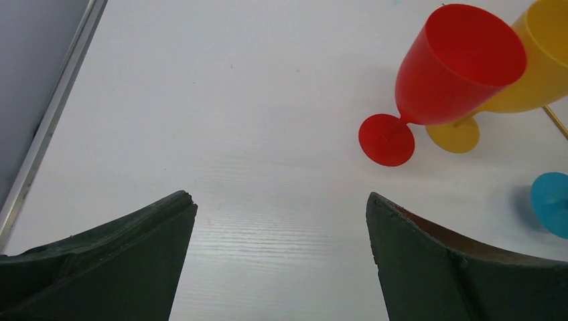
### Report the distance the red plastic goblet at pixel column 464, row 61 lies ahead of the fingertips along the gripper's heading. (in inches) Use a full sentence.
Along the tool axis, the red plastic goblet at pixel column 464, row 61 sits beyond the tool tip by 6.0 in.

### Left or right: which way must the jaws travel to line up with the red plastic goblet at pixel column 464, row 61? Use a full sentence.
The red plastic goblet at pixel column 464, row 61 lies to the gripper's right.

